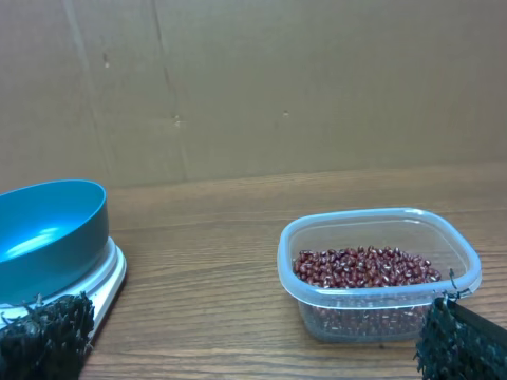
Question: What's the actual width across the bowl @ [356, 315]?
Answer: 15.1 cm

Question: What's the depth of the bowl @ [356, 315] in this frame?
Answer: 26.4 cm

